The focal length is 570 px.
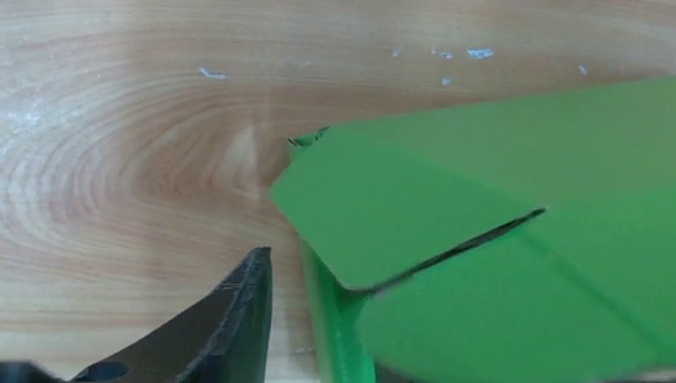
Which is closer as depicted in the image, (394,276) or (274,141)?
(394,276)

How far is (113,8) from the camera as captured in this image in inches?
5.41

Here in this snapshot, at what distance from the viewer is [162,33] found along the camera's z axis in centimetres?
14.2

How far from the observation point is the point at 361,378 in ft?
0.483

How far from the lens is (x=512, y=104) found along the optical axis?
6.59 inches

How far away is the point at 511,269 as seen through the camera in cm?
8.1

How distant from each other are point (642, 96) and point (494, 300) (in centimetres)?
11.7

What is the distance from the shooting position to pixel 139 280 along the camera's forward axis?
154 millimetres

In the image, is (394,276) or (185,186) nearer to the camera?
(394,276)

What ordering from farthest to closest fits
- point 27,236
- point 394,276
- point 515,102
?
point 515,102, point 27,236, point 394,276

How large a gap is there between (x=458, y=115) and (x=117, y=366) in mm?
112

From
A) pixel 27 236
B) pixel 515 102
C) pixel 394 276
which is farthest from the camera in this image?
pixel 515 102

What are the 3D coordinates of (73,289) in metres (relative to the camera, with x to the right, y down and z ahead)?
(-0.070, 0.026, 0.149)

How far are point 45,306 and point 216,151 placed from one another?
0.198 ft

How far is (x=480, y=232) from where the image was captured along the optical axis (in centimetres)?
8.9

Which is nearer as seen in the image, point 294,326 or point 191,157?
point 191,157

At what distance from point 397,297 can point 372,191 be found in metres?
0.032

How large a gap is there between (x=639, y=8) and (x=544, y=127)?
0.269 ft

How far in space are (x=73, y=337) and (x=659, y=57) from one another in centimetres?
20.1

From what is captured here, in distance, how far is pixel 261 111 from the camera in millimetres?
154

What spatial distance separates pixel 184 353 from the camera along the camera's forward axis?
0.082m

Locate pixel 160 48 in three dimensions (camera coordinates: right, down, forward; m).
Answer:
(-0.045, -0.036, 0.143)

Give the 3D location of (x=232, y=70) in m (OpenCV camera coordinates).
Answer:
(-0.028, -0.032, 0.149)
